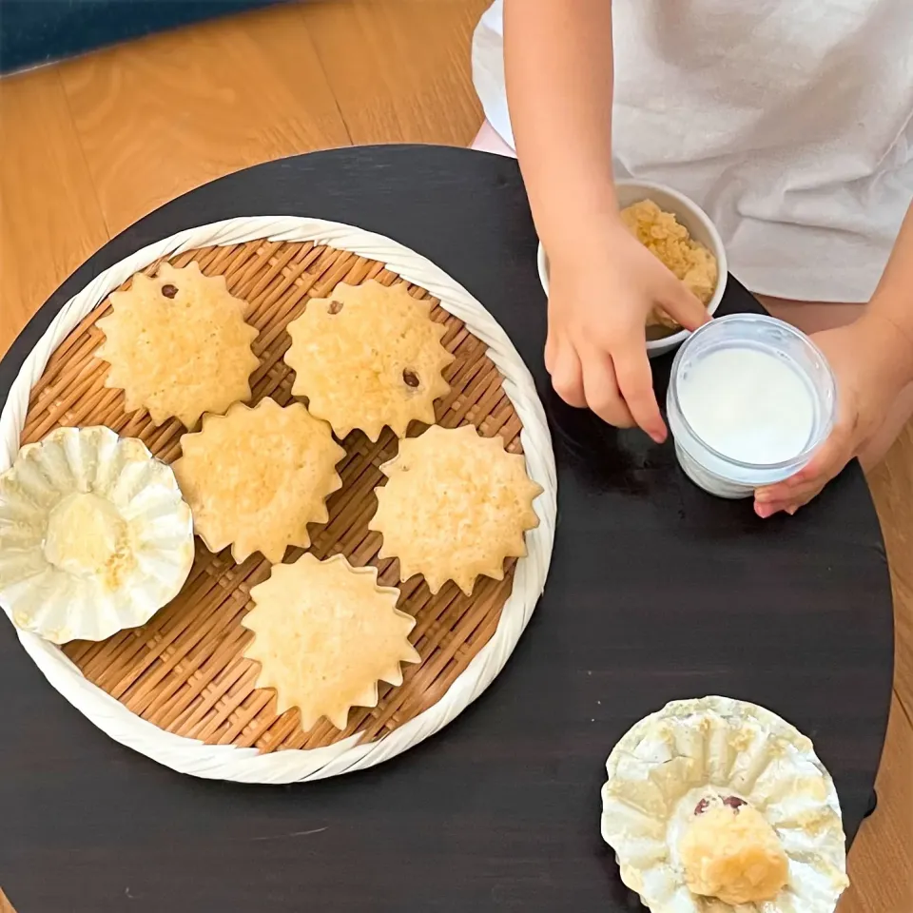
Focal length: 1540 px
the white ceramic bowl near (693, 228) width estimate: 8 cm.
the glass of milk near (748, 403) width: 7 cm.
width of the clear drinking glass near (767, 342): 7 cm.
